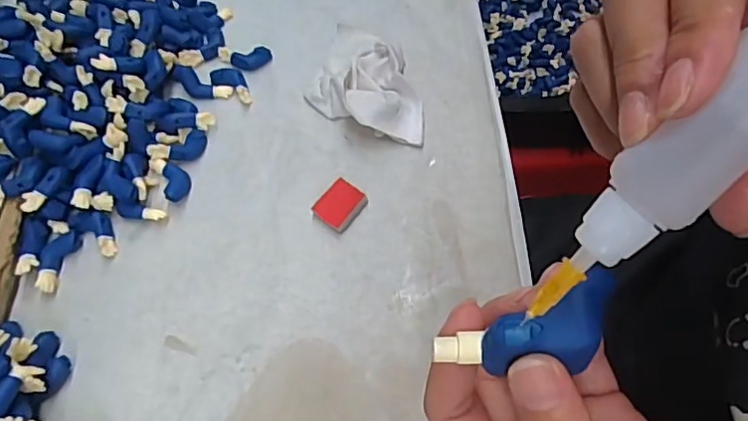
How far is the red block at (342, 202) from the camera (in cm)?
27.9
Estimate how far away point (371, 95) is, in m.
0.30
